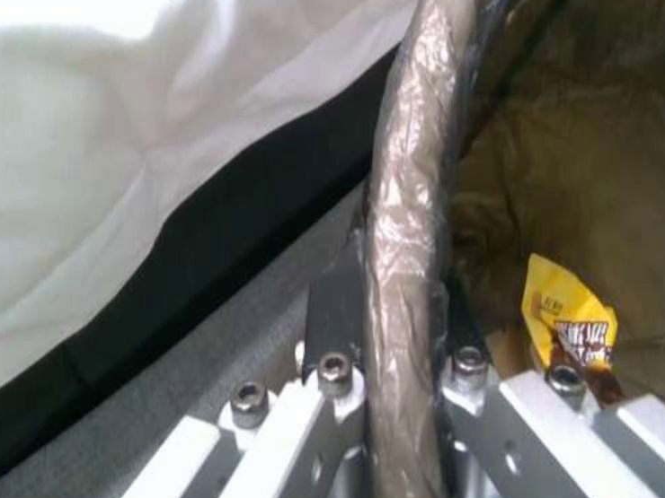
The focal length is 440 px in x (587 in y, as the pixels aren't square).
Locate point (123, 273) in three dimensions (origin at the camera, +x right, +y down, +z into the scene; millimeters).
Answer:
(-100, 9, 211)

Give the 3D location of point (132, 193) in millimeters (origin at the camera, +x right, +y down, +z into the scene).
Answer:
(-88, -18, 193)

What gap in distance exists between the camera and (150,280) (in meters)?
0.287

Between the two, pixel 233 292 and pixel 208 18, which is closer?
pixel 208 18

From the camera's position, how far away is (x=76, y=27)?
0.440ft

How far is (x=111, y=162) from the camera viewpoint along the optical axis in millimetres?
173

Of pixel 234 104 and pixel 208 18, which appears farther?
pixel 234 104

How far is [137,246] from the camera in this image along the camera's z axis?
0.697ft

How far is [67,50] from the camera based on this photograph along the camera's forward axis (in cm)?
13.5

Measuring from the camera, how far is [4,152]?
0.441ft

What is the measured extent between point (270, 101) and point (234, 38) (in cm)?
5.4

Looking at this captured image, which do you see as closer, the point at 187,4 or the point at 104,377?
the point at 187,4

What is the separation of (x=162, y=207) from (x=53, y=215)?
64 millimetres

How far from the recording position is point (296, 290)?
1.164ft

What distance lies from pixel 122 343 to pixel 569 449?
28.5cm

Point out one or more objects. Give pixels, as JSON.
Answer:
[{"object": "yellow wrapper", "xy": [570, 320]}]

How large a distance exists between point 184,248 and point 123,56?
0.157m

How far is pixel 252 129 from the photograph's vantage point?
0.245 m
